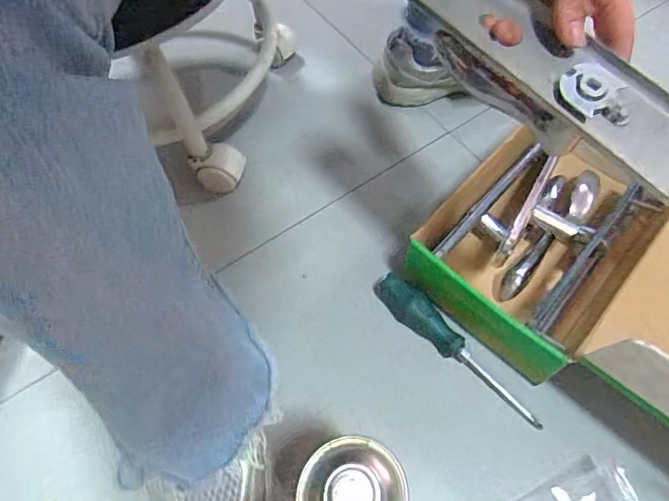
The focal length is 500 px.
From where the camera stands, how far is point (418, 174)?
0.602 meters

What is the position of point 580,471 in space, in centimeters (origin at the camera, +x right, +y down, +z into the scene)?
(21.0, 18.6, 43.5)

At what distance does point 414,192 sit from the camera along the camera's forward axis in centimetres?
58.9

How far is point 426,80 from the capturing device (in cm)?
62.8

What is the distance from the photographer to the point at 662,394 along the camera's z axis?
33.9cm

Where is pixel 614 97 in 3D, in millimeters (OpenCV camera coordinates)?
(151, -82, 255)

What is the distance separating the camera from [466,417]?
0.477 m

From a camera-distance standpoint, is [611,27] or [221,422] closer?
[611,27]

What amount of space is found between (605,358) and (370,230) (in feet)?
0.900

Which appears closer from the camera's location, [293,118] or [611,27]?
[611,27]

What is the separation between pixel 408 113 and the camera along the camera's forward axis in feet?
2.165

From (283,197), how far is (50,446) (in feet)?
1.051

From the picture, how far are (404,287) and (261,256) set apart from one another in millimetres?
161

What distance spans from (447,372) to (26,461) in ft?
1.258

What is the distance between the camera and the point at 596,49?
0.260 metres

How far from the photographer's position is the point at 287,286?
0.547 metres

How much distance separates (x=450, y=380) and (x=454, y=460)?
2.70 inches

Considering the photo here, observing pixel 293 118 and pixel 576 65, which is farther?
pixel 293 118

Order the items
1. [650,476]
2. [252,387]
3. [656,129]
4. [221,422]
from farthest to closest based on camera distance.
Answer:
[650,476]
[252,387]
[221,422]
[656,129]

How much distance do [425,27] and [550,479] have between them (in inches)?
18.33

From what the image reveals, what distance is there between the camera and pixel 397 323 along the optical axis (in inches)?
20.54

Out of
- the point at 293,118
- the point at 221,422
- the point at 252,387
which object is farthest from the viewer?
the point at 293,118

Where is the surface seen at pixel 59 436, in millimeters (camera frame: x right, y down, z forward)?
(-243, 163, 487)
